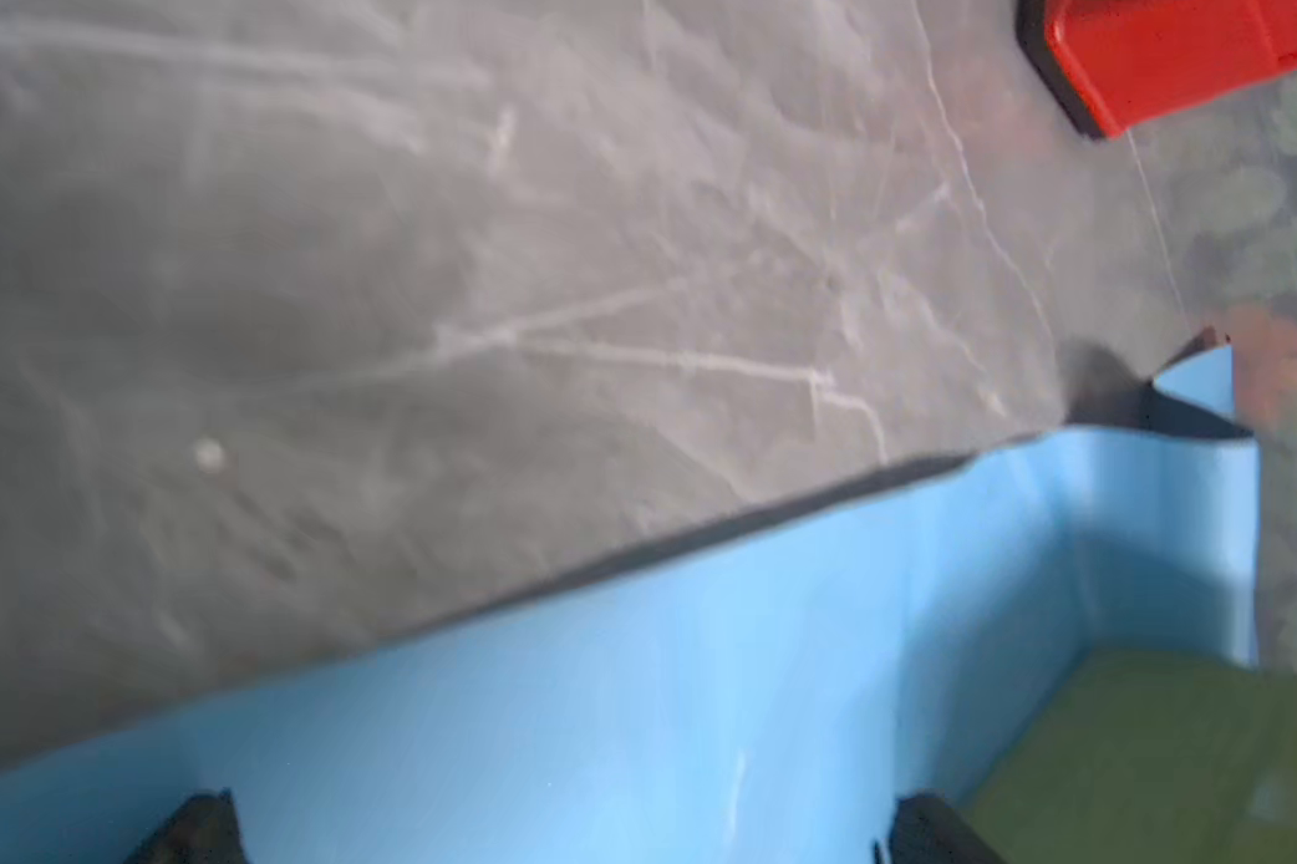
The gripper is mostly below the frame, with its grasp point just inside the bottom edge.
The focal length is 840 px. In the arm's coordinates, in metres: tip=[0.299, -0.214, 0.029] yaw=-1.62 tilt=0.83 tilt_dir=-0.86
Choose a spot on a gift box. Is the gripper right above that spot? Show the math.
Gift box: at (1234, 843)
Spot straight below the gripper: (458, 781)
Error right in the image ≈ 0.140 m
Error up in the image ≈ -0.029 m
Image right, in the arm's axes = (cos(yaw), sin(yaw)) = (cos(-1.62), sin(-1.62)) = (-0.049, -0.999)
Image up, in the arm's axes = (-sin(yaw), cos(yaw)) = (0.999, -0.049)
Move = error right × image right + error up × image up = 0.140 × (-0.049, -0.999) + (-0.029) × (0.999, -0.049) = (-0.036, -0.138) m
Target = tip + move = (0.299, -0.214) + (-0.036, -0.138) = (0.263, -0.352) m
Distance to move = √((-0.036)² + (-0.138)²) = 0.143 m
Lined up (within 0.02 m)? 0.143 ≥ 0.02, so no
